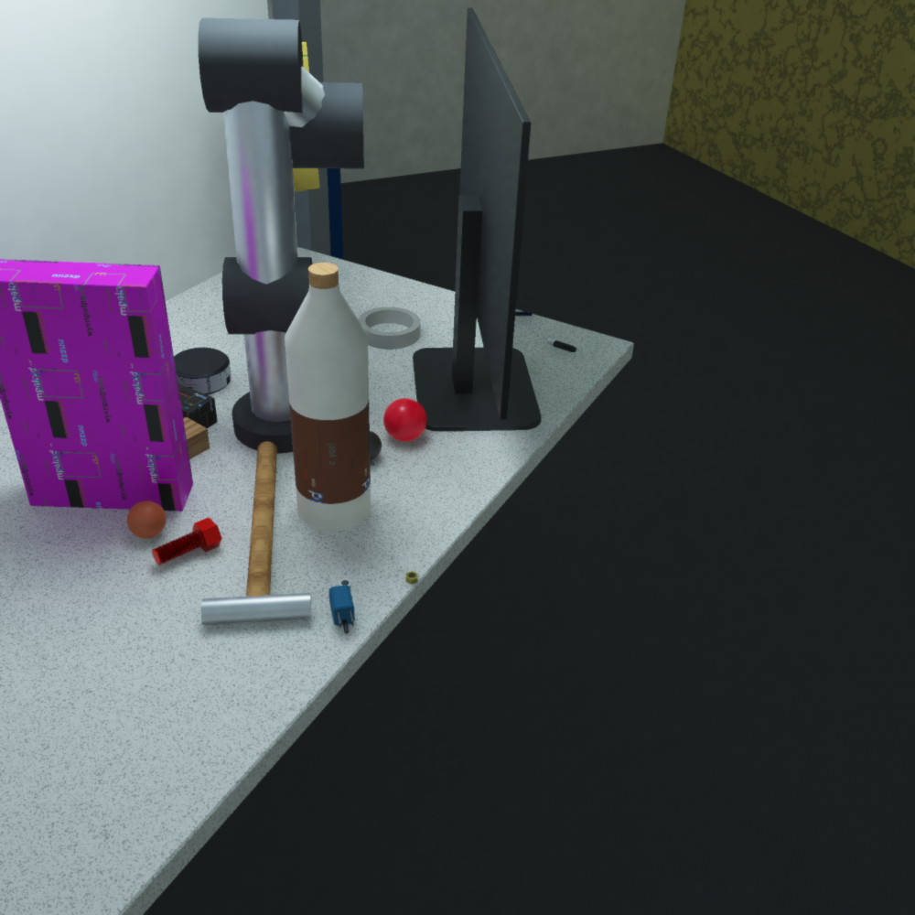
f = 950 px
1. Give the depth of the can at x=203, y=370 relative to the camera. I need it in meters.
1.336
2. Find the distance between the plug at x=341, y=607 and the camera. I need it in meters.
0.980
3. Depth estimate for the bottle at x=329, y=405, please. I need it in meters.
1.018
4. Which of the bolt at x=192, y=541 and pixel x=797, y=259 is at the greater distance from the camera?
pixel x=797, y=259
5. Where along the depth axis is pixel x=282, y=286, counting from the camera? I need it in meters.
1.129
